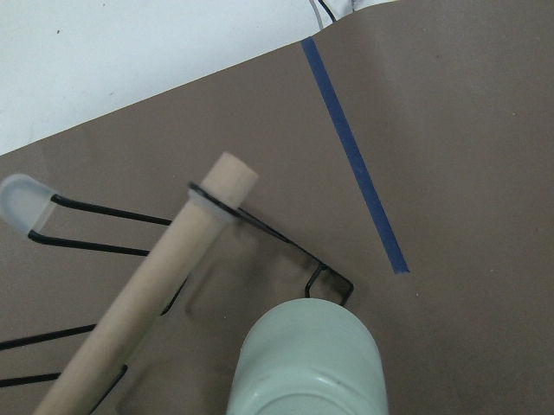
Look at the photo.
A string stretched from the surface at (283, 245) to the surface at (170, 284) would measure 175 millimetres.
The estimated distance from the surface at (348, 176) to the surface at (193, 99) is 137 millimetres.
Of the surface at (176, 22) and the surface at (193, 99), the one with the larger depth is the surface at (176, 22).
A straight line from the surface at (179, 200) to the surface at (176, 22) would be 249 millimetres long.
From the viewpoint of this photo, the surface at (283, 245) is 298 millimetres away.
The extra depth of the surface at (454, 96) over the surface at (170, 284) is 177 millimetres.
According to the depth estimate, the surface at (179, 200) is 310 millimetres from the camera.
